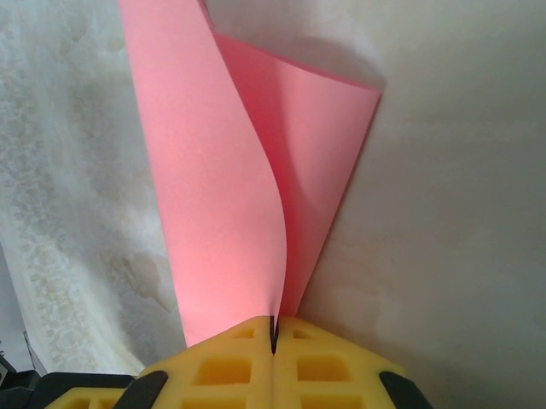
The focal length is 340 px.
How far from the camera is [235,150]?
8.7cm

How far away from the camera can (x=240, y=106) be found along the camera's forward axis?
0.273 feet

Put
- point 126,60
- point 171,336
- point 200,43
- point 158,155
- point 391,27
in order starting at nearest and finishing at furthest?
point 391,27 < point 200,43 < point 158,155 < point 126,60 < point 171,336

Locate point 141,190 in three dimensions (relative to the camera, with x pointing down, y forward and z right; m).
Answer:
(-0.008, 0.146, -0.057)

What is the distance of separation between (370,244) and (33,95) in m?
0.249

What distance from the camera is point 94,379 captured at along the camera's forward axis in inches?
5.80

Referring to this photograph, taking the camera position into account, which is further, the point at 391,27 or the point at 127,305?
the point at 127,305

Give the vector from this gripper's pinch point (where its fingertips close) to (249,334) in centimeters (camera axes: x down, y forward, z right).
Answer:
(-0.5, -1.3, -0.6)

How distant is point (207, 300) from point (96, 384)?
0.256 ft

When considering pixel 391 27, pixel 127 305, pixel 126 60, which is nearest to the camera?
pixel 391 27

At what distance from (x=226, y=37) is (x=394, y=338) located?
83 mm

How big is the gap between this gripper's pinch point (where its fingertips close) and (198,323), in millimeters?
42

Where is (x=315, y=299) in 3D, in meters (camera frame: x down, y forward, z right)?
(0.025, 0.090, 0.011)

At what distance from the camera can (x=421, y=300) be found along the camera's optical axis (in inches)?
2.75

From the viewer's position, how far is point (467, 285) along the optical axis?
63mm

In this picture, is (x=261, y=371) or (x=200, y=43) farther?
(x=200, y=43)

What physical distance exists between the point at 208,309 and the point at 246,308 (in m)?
0.020

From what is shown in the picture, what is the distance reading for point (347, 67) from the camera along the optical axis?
0.069 meters

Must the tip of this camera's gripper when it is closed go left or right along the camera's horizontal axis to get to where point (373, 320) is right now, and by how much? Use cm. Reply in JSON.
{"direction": "right", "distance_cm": 2.3}

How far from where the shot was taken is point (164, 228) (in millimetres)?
119

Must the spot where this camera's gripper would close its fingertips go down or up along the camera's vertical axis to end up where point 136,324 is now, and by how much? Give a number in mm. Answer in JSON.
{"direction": "down", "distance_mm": 31}

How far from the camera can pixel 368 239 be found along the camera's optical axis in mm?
75

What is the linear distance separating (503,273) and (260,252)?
5.5cm

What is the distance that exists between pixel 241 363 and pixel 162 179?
0.213 ft

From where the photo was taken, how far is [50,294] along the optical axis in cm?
35.2

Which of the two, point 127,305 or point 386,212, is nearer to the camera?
point 386,212

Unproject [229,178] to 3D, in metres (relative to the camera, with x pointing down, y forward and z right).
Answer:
(-0.008, 0.091, -0.012)
